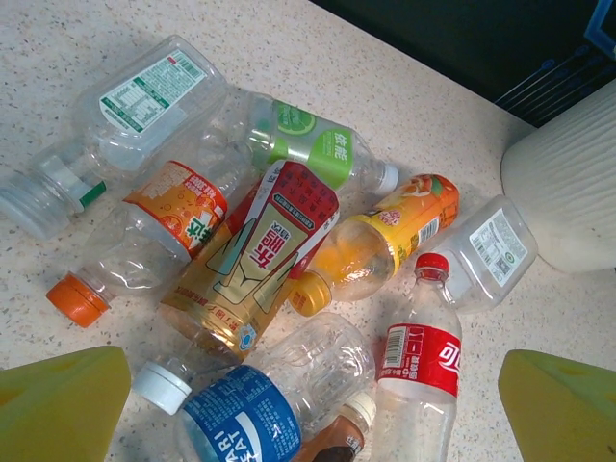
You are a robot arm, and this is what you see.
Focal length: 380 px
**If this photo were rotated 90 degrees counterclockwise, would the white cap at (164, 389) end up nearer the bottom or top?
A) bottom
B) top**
A

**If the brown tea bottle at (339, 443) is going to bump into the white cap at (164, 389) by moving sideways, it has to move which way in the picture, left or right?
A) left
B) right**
A

